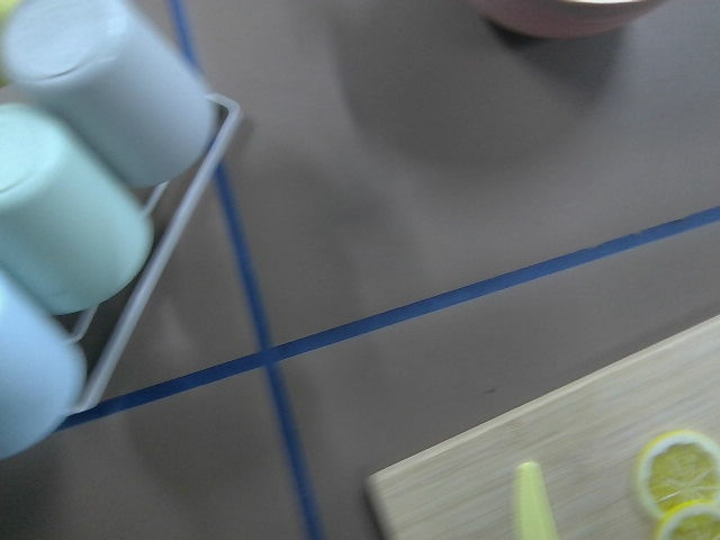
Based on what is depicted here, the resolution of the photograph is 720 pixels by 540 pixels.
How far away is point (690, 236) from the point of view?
0.359 metres

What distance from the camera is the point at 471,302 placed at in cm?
35.2

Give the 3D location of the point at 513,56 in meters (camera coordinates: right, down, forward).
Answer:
(0.110, -0.155, 0.374)

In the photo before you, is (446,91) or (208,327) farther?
(446,91)

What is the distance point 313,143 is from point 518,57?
0.159 m

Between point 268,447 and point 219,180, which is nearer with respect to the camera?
point 268,447

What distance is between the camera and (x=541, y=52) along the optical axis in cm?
37.5

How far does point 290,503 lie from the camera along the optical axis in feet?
1.094

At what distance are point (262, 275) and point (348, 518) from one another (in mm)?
166

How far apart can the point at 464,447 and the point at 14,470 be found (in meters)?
0.288

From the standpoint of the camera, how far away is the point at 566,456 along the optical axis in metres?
0.325

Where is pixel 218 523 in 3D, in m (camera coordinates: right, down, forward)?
(-0.090, 0.159, 0.331)

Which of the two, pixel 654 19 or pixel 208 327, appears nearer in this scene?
pixel 208 327

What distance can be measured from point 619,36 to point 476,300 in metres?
0.220

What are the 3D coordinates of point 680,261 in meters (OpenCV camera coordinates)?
(0.218, -0.008, 0.357)

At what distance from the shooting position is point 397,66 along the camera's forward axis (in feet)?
1.224

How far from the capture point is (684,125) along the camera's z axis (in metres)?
0.369

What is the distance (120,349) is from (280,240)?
12.7cm

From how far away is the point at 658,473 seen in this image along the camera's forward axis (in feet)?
1.058

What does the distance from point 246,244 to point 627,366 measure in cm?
26.2

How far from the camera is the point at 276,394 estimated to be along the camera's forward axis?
0.343m
